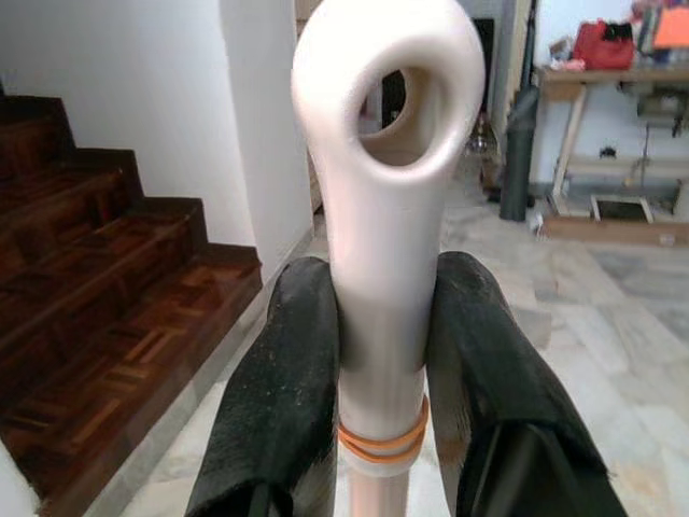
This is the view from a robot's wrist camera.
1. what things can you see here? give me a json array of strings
["white handle with a hole in the end", "orange bands", "black gripper fingers", "wooden stairs", "white walls", "marble-look floor", "table", "red bag", "dark upright tube"]
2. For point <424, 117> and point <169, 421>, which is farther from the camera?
point <169, 421>
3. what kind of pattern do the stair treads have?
wood parquet pattern
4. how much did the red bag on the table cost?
can't tell from the photo
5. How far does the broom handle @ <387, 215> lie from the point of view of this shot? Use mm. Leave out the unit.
69
